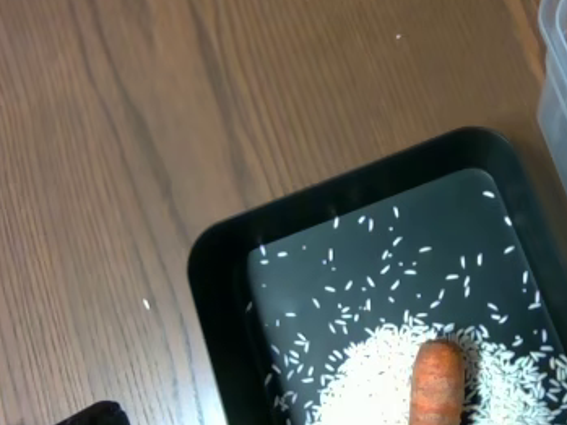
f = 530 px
the surface at [413, 83] observed depth (cm)	32.3
the surface at [450, 62] z-depth (cm)	31.8
camera range to the surface at [281, 54] (cm)	35.6
nearer to lens (the surface at [476, 99] / the surface at [117, 140])	surface at [476, 99]
point-to-point distance the surface at [447, 127]–the surface at [117, 140] (cm)	22.0
distance camera to the surface at [447, 127] (cm)	31.0
the surface at [34, 28] camera range (cm)	42.6
